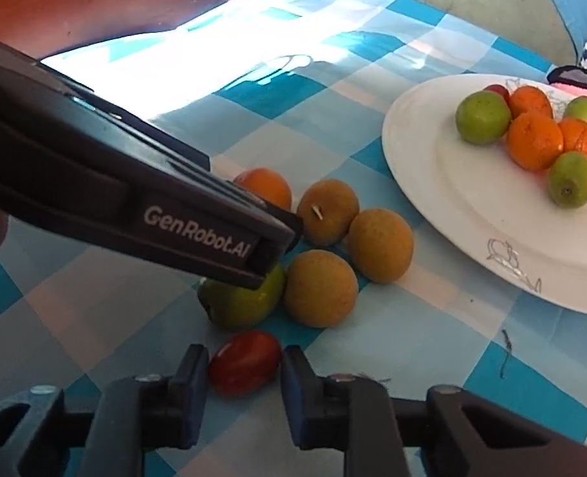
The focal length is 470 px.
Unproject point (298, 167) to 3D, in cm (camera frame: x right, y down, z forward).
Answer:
(0.3, -3.8, 25.4)

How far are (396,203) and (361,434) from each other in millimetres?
171

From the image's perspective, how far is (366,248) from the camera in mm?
192

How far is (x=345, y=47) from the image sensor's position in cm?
36.3

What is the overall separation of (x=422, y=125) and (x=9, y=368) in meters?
0.246

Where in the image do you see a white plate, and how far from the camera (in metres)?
(429,171), 0.235 metres

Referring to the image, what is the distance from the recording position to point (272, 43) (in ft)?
1.225

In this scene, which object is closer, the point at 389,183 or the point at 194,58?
the point at 389,183

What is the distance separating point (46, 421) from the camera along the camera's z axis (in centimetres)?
7.1

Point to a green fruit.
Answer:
[246, 301]

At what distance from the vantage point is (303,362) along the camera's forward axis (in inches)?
4.82

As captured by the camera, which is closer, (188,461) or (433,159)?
(188,461)

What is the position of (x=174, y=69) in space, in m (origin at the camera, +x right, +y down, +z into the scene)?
(-0.090, -0.131, 0.345)

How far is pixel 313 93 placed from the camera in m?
0.311

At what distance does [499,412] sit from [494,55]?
377 millimetres

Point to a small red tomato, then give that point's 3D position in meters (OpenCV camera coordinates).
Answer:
(244, 371), at (-0.015, 0.041, 0.145)

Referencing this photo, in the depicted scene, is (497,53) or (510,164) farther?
(497,53)

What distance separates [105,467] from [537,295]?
171 millimetres

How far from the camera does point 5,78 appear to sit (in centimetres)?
7.6

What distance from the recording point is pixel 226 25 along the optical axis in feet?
1.353
